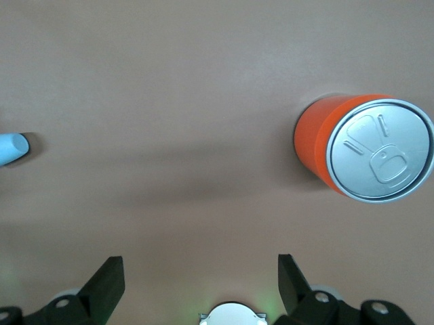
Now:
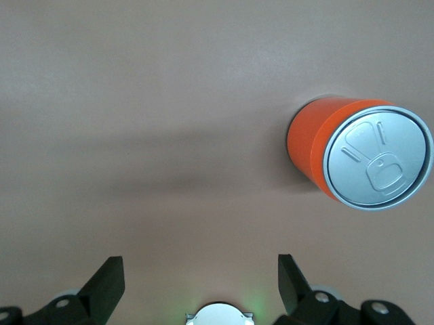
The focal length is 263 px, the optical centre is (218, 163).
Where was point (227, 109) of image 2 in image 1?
[235, 111]
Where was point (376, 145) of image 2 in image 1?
[378, 138]
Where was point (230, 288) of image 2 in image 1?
[243, 288]
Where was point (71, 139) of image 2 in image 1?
[89, 144]
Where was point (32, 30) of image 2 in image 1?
[55, 44]
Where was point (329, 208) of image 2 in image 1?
[339, 207]
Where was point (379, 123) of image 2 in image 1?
[380, 116]
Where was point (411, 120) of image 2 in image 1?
[413, 112]
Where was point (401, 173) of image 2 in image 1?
[405, 165]
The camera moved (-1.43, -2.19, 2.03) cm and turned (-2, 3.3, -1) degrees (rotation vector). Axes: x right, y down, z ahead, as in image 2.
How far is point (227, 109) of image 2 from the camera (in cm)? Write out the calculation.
In image 1: (235, 111)
Lens distortion: small
Without the rotation = (235, 111) rotated by (2, -3.3, 1) degrees = (221, 102)
Parallax in y = 102 - 109 = -7 px, too small to triangulate
Depth by eye: about 57.9 cm
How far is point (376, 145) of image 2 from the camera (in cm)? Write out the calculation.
In image 1: (378, 138)
Lens distortion: small
Without the rotation = (378, 138) rotated by (2, -3.3, 1) degrees = (359, 132)
Parallax in x = 359 - 376 = -17 px
Pixels from centre = 359 - 218 = 141 px
Depth = (focal length * move right - pixels from centre * move ahead) / parallax = (263 * (-1.43) - 141 * 2.03) / (-17) = (-376.09 - 286.23) / (-17) = -662.32 / (-17) = 39.0 cm
